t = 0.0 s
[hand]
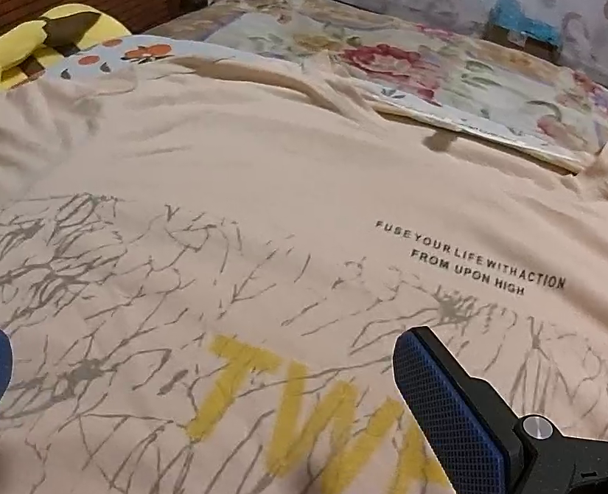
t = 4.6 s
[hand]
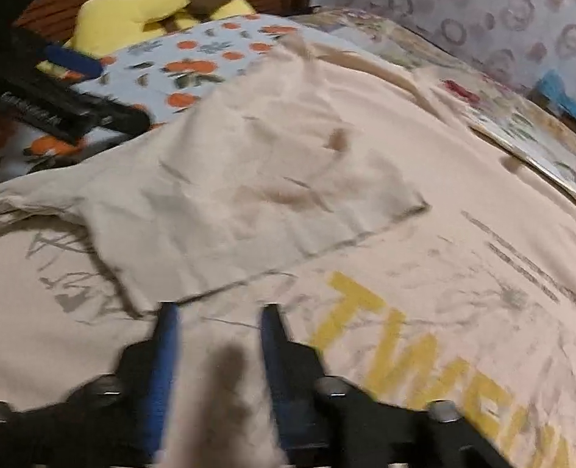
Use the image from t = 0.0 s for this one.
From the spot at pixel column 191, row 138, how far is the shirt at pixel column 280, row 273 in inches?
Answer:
5.0 inches
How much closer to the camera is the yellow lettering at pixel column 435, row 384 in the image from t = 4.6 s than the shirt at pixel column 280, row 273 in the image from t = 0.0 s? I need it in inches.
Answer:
3.5 inches
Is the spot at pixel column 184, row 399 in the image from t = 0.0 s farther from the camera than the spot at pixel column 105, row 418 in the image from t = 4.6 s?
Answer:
Yes
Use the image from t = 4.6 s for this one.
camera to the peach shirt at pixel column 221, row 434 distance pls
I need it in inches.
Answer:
4.2 inches
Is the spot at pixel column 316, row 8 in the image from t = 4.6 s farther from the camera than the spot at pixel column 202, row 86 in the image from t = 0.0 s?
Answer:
Yes
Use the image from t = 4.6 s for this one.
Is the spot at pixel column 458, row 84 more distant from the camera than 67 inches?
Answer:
No
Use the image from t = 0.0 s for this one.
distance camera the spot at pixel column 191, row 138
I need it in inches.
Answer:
11.5 inches
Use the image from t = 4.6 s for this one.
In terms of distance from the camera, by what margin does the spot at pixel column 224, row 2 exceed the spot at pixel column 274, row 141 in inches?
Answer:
12.5 inches
